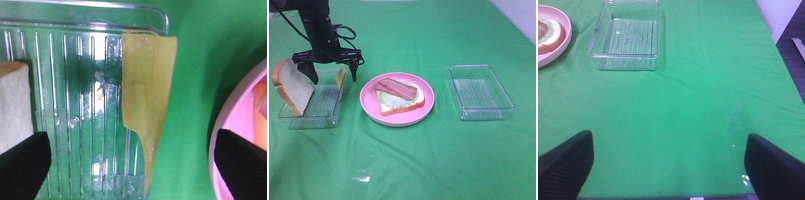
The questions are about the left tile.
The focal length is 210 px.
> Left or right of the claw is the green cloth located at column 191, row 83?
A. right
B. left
A.
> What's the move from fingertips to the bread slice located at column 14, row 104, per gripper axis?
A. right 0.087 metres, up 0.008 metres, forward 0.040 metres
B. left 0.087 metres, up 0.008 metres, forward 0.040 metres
B.
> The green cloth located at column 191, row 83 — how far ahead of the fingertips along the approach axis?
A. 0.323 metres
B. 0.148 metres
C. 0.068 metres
C.
